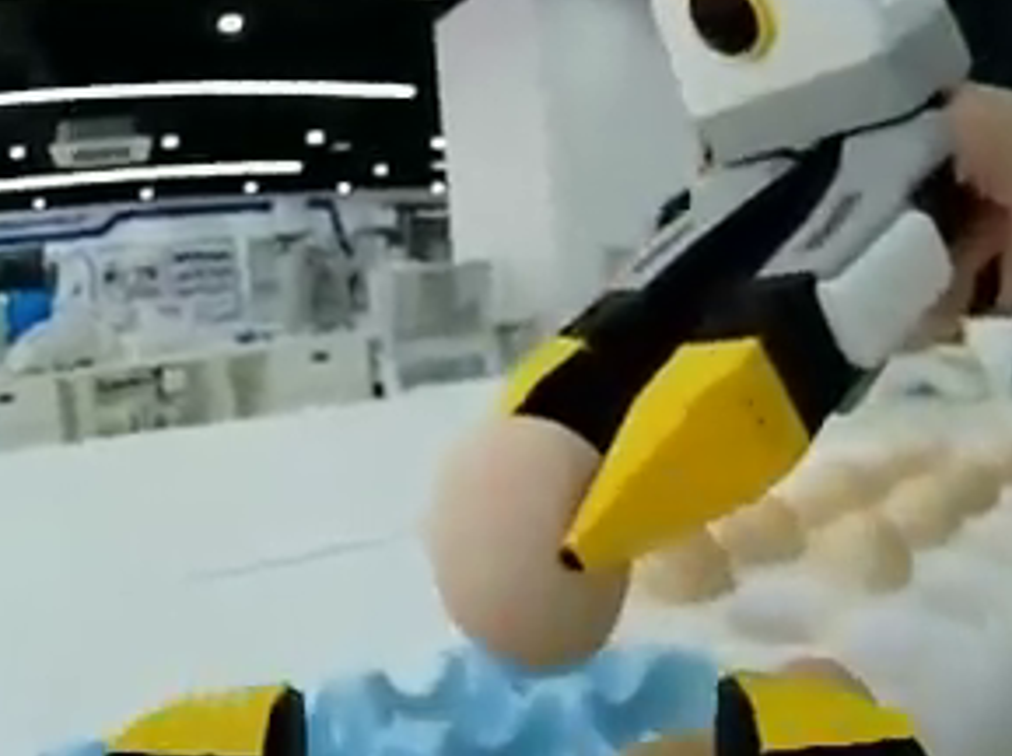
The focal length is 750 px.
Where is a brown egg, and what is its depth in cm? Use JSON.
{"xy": [516, 477], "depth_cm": 14.0}
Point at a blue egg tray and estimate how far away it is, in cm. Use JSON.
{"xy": [484, 740], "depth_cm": 19.5}
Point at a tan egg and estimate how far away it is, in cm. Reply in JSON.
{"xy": [859, 551], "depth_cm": 25.6}
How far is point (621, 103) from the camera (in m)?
3.659
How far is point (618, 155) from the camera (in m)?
3.629
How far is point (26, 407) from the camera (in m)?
2.198
